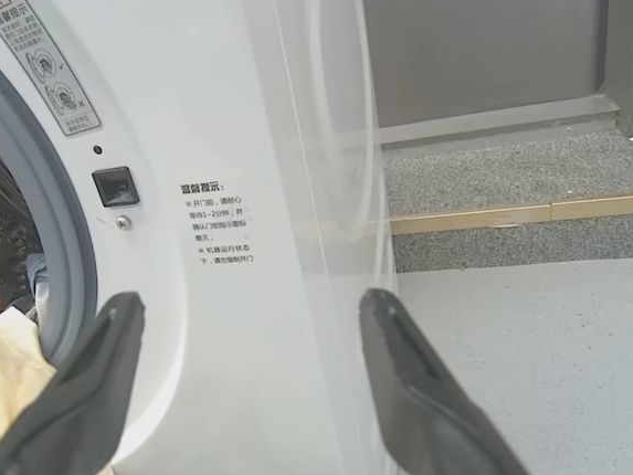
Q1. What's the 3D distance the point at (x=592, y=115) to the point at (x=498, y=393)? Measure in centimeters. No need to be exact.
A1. 69 cm

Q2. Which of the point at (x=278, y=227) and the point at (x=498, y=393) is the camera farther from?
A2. the point at (x=498, y=393)

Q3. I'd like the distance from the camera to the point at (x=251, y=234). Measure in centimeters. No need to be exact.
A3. 27 cm

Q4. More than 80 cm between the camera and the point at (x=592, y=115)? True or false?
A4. true

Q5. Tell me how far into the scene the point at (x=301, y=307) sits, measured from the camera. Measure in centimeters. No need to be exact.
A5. 29 cm

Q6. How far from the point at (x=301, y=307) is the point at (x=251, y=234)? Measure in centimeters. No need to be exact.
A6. 5 cm

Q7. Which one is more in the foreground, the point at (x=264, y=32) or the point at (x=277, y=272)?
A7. the point at (x=264, y=32)

